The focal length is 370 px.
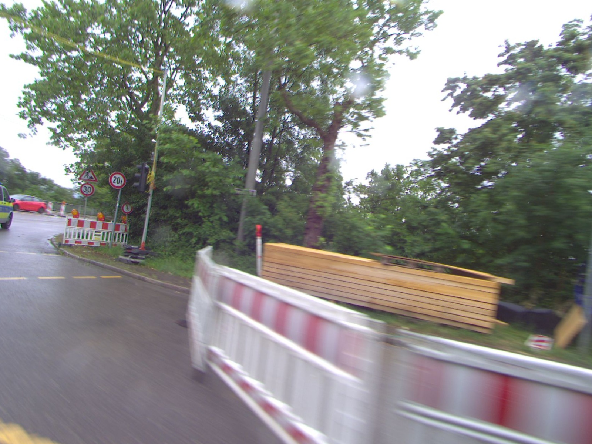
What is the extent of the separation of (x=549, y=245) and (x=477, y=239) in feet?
8.18

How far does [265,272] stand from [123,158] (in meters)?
7.82

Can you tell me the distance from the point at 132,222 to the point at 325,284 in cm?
902

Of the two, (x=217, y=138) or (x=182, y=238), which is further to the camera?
(x=217, y=138)

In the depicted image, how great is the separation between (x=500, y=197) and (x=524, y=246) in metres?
1.54

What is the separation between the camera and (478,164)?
10.3 meters

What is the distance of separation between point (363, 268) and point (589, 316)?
4110 mm

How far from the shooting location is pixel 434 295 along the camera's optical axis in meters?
7.30

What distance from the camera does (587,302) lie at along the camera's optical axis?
6.41 metres

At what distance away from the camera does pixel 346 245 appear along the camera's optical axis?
10.7 m

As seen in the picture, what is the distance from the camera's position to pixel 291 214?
10645 mm

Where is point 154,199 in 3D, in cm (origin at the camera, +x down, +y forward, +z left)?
(-76, 1291, 497)

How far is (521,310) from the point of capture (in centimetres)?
818

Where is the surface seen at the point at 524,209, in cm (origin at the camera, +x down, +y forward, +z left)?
(-27, 802, -507)

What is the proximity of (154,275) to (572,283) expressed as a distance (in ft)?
32.6

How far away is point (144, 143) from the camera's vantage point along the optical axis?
13222 mm

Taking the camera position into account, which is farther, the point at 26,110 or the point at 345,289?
the point at 26,110

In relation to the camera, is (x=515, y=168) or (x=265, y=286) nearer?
(x=265, y=286)

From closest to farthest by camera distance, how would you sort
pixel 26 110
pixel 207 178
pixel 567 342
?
pixel 567 342 < pixel 207 178 < pixel 26 110

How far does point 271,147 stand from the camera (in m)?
15.5

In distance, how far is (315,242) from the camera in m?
10.2

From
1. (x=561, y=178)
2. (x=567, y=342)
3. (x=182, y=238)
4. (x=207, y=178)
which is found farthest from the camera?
(x=182, y=238)

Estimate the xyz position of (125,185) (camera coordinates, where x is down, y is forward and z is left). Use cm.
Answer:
(-131, 1382, 637)
